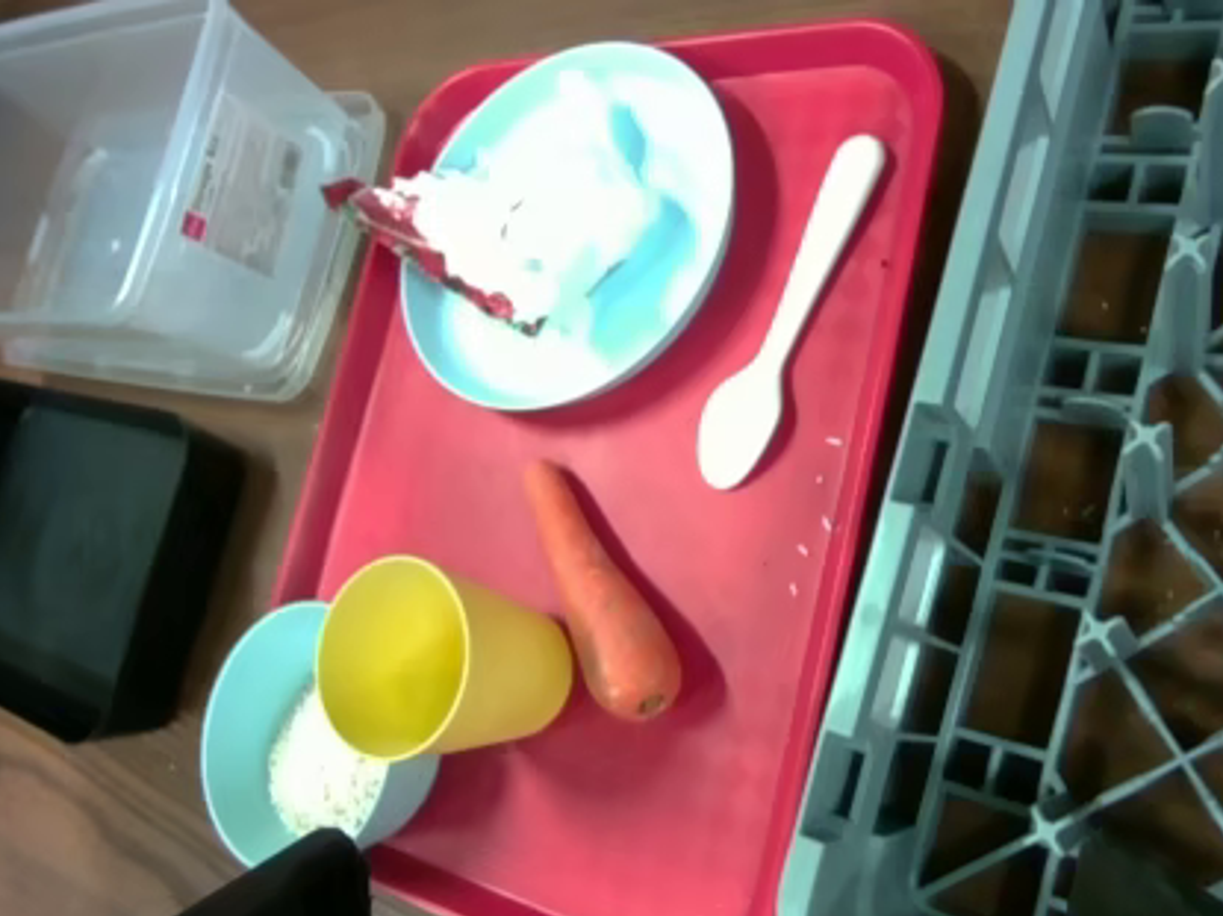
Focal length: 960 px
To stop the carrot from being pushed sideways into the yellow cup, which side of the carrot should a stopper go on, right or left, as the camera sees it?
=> Left
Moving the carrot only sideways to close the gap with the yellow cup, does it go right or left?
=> Left
